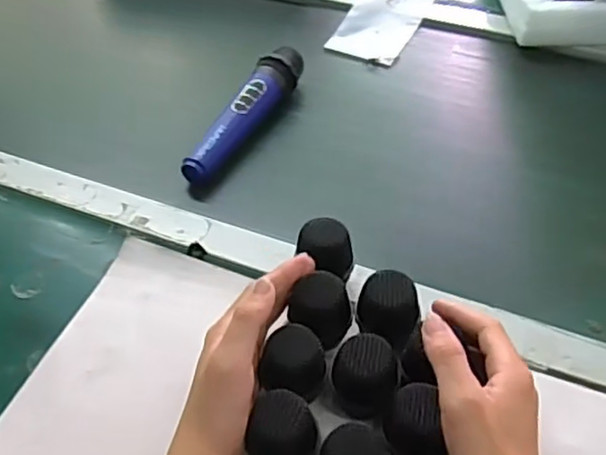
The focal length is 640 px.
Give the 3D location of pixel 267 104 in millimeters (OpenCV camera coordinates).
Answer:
(-38, -130, 680)

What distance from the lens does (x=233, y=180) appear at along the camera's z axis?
2.240 feet

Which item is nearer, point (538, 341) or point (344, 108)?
point (538, 341)

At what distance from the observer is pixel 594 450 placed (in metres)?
0.448

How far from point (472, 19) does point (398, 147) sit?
9.28 inches

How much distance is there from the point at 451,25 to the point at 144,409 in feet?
2.021

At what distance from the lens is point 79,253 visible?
0.567 meters

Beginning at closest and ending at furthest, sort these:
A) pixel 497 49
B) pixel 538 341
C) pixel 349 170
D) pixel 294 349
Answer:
1. pixel 294 349
2. pixel 538 341
3. pixel 349 170
4. pixel 497 49

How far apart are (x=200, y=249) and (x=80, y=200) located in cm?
14.2

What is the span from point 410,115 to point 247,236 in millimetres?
280

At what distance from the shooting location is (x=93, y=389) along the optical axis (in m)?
0.478

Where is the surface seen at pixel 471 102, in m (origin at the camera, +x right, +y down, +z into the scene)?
(0.200, -0.148, 0.773)

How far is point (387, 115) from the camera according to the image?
28.83 inches

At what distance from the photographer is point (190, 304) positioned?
529 millimetres

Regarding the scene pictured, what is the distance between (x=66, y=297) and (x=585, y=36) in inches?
25.60

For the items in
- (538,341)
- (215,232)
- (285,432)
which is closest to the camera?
(285,432)

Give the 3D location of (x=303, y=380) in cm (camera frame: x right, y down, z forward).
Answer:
(0.0, 10.6, 44.6)

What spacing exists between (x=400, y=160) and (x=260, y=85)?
179 mm

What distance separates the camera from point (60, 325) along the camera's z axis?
525 mm

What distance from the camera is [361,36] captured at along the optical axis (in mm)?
813

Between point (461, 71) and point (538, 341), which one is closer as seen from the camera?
point (538, 341)

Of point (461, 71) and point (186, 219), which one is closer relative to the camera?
point (186, 219)

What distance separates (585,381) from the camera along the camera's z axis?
48.6 cm
